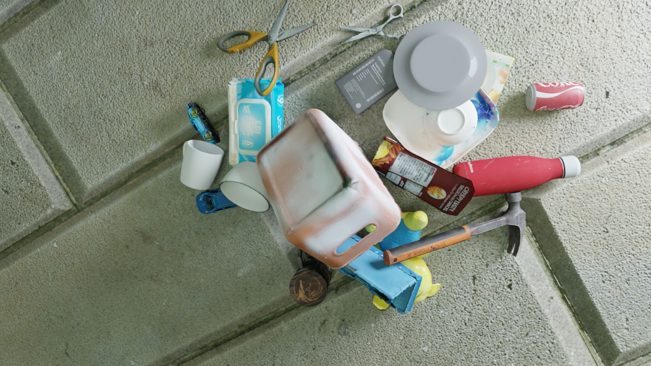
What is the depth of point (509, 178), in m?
0.90
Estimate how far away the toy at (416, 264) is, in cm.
99.1
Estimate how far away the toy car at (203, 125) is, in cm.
102.5
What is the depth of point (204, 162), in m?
0.99
